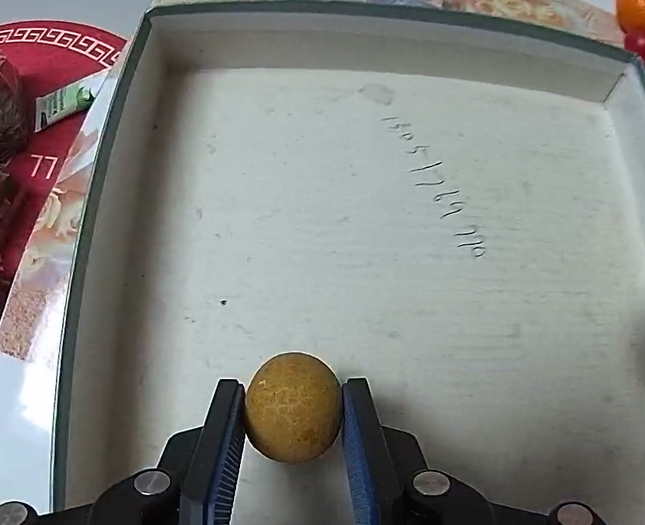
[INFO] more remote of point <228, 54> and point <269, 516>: point <228, 54>
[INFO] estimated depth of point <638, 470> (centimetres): 13.5
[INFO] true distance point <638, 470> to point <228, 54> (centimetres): 23.0
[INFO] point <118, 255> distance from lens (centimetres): 14.7
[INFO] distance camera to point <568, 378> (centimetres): 14.6
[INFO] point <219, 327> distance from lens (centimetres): 14.7
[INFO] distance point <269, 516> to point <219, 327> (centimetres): 6.1
